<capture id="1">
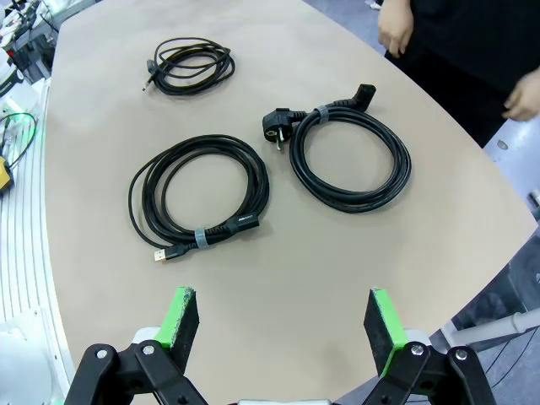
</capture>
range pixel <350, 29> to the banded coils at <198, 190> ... 2241 mm.
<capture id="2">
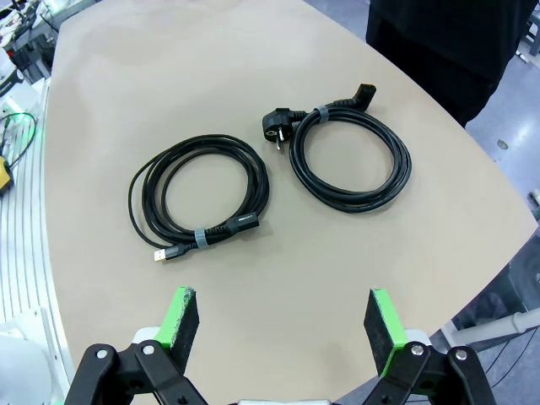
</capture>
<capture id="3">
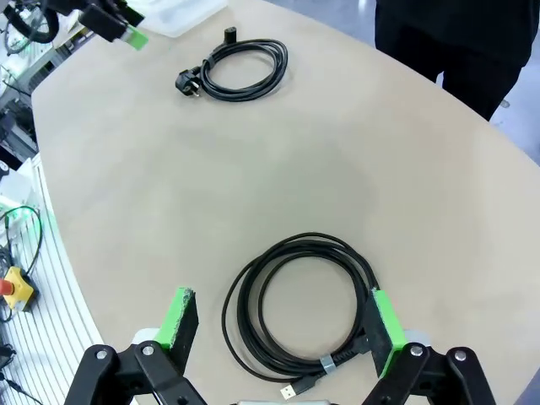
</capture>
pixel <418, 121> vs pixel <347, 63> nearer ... Pixel <418, 121>.
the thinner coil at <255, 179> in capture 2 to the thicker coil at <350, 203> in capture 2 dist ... 112 mm.
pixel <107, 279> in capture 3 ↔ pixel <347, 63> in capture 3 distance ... 484 mm.
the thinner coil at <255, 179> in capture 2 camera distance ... 352 mm.
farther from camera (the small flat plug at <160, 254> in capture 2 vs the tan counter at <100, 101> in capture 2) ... The tan counter.
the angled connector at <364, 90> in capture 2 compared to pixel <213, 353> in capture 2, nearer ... Pixel <213, 353> in capture 2.
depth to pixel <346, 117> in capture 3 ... 400 mm.
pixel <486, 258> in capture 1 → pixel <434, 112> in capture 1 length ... 228 mm.
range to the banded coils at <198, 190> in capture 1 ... 357 mm.
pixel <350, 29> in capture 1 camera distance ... 2001 mm.
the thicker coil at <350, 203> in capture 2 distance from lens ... 328 mm.
